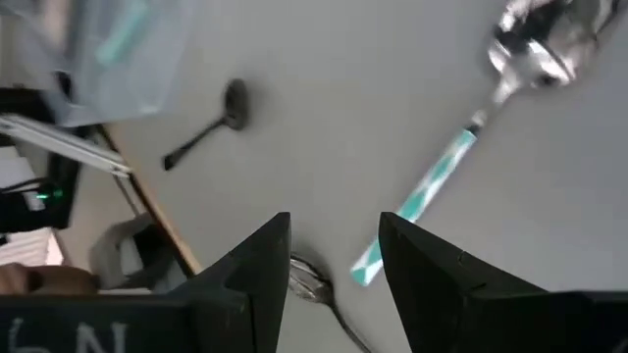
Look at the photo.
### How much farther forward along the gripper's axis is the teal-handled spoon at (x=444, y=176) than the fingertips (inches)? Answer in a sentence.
The remaining forward travel before the fingers are even with the teal-handled spoon at (x=444, y=176) is 2.7 inches.

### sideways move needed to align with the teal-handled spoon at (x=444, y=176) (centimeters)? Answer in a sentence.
To line the gripper up with the teal-handled spoon at (x=444, y=176), it needs to move 6.2 centimeters right.

